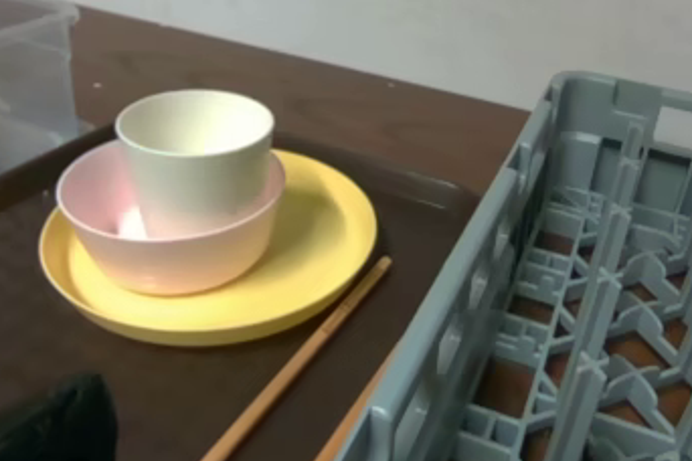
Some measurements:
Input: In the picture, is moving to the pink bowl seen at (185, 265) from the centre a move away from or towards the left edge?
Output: towards
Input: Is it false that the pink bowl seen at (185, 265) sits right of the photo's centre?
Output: yes
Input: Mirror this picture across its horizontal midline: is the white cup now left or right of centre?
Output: left
